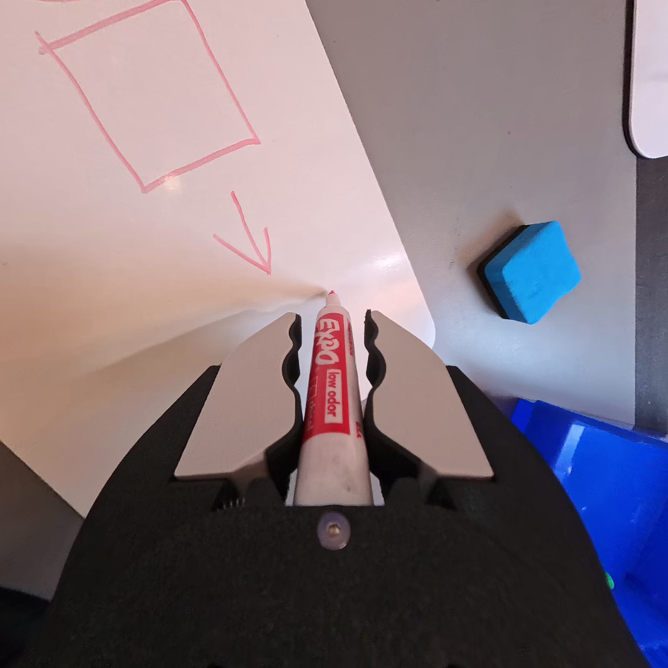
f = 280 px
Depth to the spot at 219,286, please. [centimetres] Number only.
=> 14.8
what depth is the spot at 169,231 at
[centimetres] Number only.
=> 13.8
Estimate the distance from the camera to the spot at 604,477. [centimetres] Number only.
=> 27.2
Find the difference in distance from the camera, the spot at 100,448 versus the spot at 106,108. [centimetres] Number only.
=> 2.6
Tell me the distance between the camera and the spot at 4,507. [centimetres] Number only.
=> 14.2
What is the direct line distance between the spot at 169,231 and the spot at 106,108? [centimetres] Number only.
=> 5.4
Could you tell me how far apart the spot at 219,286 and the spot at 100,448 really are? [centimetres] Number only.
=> 10.6
